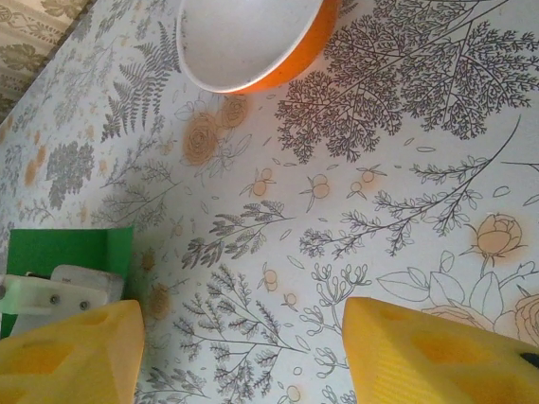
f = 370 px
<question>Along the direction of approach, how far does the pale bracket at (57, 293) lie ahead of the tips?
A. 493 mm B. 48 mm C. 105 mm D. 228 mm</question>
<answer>C. 105 mm</answer>
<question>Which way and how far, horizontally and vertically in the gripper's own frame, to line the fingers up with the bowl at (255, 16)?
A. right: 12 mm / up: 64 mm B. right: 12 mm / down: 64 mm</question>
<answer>A. right: 12 mm / up: 64 mm</answer>
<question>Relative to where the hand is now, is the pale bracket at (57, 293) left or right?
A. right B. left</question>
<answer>B. left</answer>
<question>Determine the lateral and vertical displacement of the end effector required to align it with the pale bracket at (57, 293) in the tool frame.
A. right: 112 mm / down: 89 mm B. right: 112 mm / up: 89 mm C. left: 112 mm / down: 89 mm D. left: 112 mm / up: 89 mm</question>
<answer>C. left: 112 mm / down: 89 mm</answer>
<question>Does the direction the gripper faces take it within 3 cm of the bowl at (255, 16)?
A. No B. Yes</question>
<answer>A. No</answer>
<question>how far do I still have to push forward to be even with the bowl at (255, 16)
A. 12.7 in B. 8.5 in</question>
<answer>B. 8.5 in</answer>
